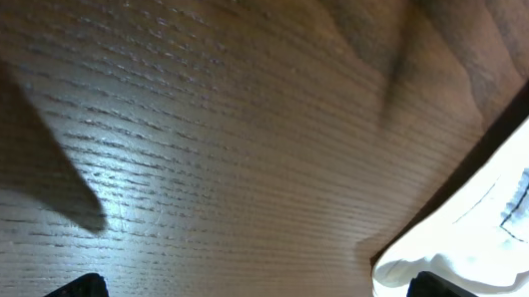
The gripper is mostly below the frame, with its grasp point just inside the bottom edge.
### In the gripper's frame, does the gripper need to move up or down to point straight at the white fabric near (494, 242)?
Down.

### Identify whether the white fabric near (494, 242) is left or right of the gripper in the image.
Right.

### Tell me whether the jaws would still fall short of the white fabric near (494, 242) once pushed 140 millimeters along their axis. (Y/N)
N.

